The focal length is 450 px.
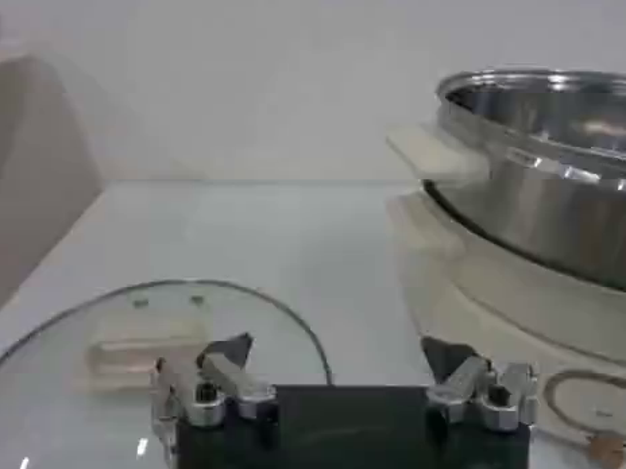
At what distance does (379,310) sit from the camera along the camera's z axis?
46.4 centimetres

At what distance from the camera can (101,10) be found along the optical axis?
602 millimetres

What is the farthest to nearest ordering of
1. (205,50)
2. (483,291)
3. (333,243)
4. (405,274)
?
(205,50) → (333,243) → (405,274) → (483,291)

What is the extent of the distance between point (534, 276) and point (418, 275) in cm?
14.0

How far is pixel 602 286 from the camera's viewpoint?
0.821 ft

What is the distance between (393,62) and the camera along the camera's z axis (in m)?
0.631

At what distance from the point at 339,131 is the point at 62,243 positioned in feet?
1.364

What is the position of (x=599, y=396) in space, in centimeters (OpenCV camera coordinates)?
(19.1, 10.8, 29.2)

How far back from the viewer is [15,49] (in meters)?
0.576

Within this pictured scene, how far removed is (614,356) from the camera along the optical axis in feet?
0.906

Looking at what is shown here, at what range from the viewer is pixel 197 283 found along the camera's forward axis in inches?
19.45

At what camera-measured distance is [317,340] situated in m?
0.427

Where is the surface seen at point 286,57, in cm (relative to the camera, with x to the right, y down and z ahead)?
(-3.7, -25.1, 63.0)

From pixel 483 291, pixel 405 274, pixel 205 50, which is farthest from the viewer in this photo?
pixel 205 50

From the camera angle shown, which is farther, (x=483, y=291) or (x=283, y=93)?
(x=283, y=93)

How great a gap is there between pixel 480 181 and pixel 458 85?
14.8 cm

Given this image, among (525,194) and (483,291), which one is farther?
(483,291)

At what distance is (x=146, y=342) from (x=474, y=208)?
25.7 cm

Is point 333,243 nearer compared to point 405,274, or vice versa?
point 405,274

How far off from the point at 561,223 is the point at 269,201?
0.472m

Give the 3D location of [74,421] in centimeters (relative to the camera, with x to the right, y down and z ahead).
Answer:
(-18.6, 14.6, 34.8)

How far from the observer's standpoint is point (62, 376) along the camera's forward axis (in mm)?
384

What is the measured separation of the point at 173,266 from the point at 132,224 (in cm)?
13.0
